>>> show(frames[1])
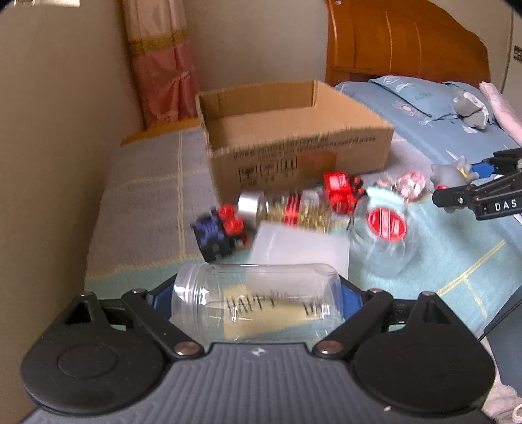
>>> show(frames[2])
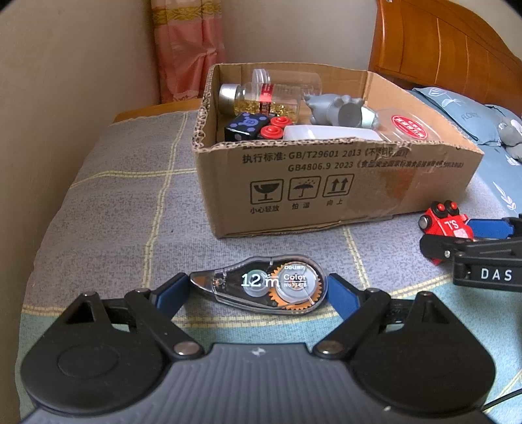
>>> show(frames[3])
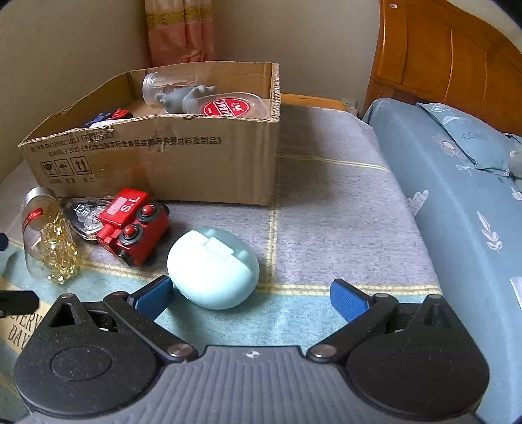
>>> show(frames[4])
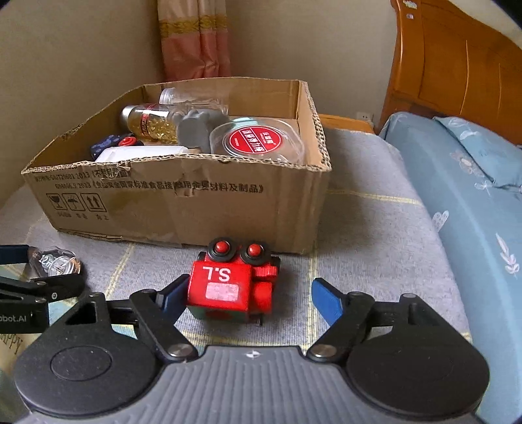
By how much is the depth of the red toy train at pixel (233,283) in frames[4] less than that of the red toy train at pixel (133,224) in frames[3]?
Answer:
2.6 cm
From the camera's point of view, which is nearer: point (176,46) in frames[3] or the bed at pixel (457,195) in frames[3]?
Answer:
the bed at pixel (457,195) in frames[3]
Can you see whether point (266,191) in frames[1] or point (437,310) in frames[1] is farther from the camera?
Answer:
point (266,191) in frames[1]
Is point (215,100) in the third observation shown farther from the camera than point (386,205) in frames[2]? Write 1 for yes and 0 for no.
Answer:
1
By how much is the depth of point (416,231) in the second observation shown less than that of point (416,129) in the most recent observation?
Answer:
46.5 cm
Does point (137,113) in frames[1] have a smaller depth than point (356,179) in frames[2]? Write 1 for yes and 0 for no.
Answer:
0
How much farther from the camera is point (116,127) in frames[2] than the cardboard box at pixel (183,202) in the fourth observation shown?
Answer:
15.6 cm
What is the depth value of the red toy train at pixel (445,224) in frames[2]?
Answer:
16.0 cm
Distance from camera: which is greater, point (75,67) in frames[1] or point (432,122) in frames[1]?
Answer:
point (432,122) in frames[1]
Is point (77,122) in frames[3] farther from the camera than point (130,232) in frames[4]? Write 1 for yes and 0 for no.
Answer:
1
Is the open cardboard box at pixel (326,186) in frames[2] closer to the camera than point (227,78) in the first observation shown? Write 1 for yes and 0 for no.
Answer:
1
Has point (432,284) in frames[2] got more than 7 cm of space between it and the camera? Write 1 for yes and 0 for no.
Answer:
1
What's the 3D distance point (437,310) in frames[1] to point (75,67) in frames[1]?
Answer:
59.6 cm
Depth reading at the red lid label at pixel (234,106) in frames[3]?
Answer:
20.4 cm
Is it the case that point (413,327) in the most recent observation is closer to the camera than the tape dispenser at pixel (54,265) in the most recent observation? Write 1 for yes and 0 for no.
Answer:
1
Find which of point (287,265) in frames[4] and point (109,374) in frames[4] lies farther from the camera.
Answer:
point (287,265) in frames[4]
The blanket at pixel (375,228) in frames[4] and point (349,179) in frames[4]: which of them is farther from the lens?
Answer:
point (349,179) in frames[4]
